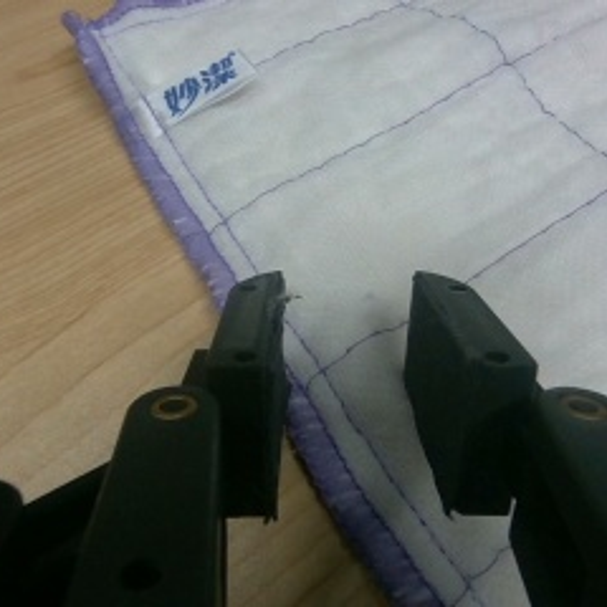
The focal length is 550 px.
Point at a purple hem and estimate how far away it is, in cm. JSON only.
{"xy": [383, 552], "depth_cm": 9.6}
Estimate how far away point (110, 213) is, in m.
0.140
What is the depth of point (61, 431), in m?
0.112
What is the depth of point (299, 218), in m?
0.134
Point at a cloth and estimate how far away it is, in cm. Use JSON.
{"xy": [565, 153], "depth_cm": 13.7}
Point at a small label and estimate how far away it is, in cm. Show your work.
Location: (190, 94)
Edges: (154, 115), (249, 62)
Apparent size = √((249 - 154)² + (115 - 62)²) = 109 px
Physical size ≈ 3.3 cm
Distance from the camera = focal length × physical size / apparent size = 550 × 3.3 / 109 = 16.7 cm
